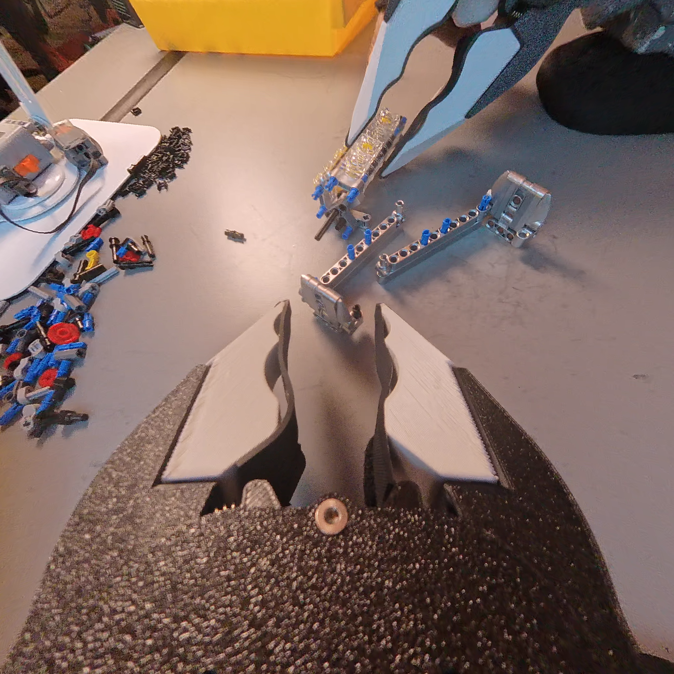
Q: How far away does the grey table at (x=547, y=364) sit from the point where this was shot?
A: ~157mm
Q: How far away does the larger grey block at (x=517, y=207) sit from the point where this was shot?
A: ~175mm
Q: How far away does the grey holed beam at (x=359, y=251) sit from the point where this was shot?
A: ~186mm
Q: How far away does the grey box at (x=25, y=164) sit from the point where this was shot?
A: ~255mm
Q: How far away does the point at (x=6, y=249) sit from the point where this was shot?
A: ~245mm
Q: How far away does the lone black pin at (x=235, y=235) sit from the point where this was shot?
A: ~223mm
